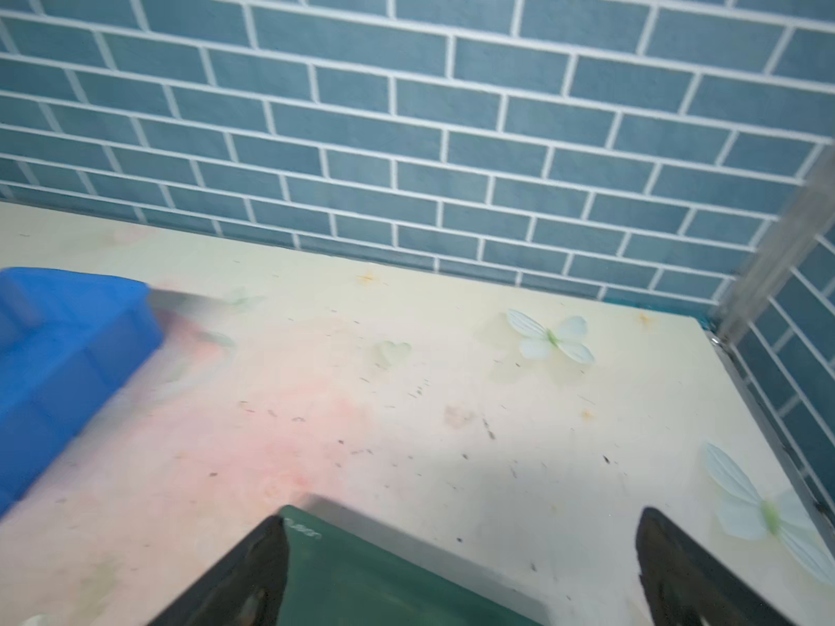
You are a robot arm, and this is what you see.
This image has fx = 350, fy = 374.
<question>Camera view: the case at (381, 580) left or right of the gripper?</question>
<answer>Hmm, left.</answer>
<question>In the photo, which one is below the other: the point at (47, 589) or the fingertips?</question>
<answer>The point at (47, 589) appears below the fingertips in the photo.</answer>
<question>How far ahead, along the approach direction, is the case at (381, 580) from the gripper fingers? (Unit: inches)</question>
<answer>About 2.6 inches along the axis.</answer>
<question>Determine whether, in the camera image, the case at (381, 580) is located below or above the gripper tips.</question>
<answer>In the camera image, the case at (381, 580) is below the gripper tips.</answer>
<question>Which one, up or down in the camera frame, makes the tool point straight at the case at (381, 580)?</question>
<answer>Down.</answer>
